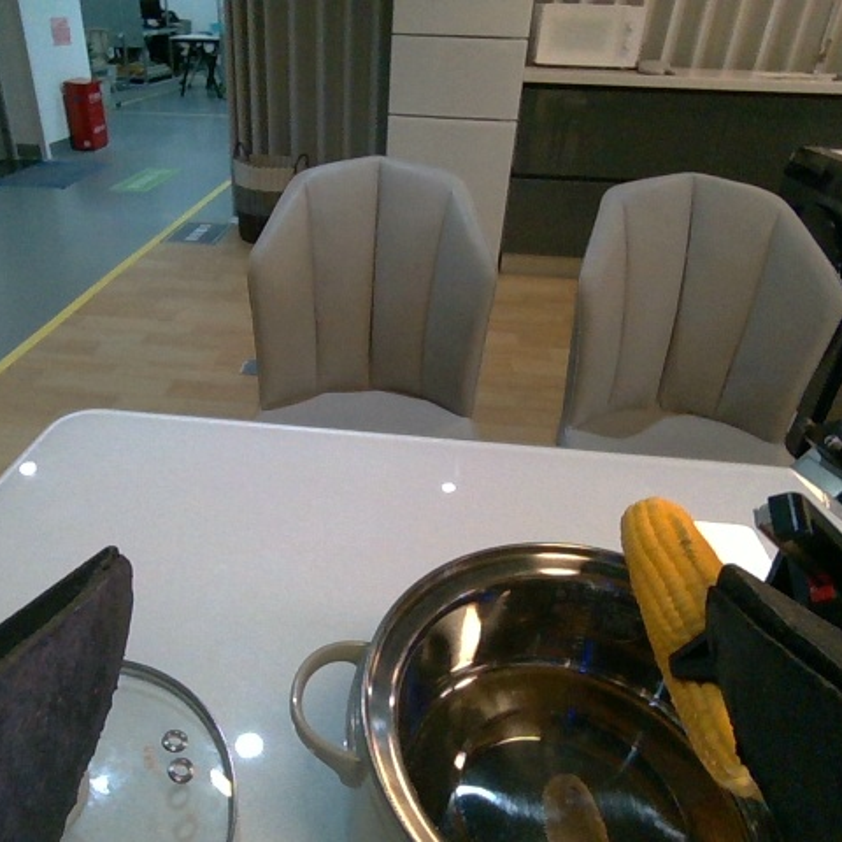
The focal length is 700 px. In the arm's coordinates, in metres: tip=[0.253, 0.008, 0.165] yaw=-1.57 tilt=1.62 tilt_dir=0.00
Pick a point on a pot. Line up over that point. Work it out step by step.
Pot: at (507, 692)
Spot straight below the gripper: below the image
Gap right in the image ~ 0.092 m
Gap up in the image ~ 0.226 m
Image right, in the arm's axes = (cos(yaw), sin(yaw)) = (cos(-1.57), sin(-1.57)) = (0.001, -1.000)
Image up, in the arm's axes = (-sin(yaw), cos(yaw)) = (1.000, 0.001)
Move = gap right * image right + gap up * image up = 0.092 * (0.001, -1.000) + 0.226 * (1.000, 0.001) = (0.226, -0.092) m
Goal = tip + move = (0.253, 0.008) + (0.226, -0.092) = (0.479, -0.084) m
Distance to move = sqrt(0.226**2 + (-0.092)**2) = 0.244 m
Lined up before the move (within 0.02 m)? 0.244 >= 0.02, so no
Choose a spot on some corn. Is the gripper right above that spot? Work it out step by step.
Corn: at (672, 560)
Spot straight below the gripper: below the image
Gap right in the image ~ 0.145 m
Gap up in the image ~ 0.182 m
Image right, in the arm's axes = (cos(yaw), sin(yaw)) = (cos(-1.57), sin(-1.57)) = (0.001, -1.000)
Image up, in the arm's axes = (-sin(yaw), cos(yaw)) = (1.000, 0.001)
Move = gap right * image right + gap up * image up = 0.145 * (0.001, -1.000) + 0.182 * (1.000, 0.001) = (0.182, -0.145) m
Goal = tip + move = (0.253, 0.008) + (0.182, -0.145) = (0.435, -0.137) m
Distance to move = sqrt(0.182**2 + (-0.145)**2) = 0.233 m
Lined up (within 0.02 m)? 0.233 >= 0.02, so no
